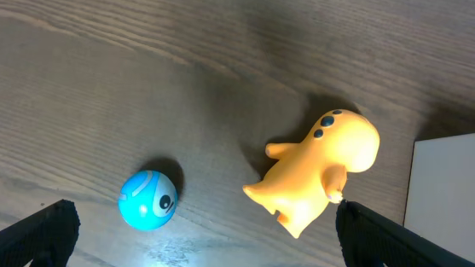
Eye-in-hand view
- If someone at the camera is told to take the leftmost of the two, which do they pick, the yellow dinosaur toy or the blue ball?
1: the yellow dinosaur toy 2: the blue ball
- 2
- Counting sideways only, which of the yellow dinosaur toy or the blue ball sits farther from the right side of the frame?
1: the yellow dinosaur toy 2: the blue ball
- 2
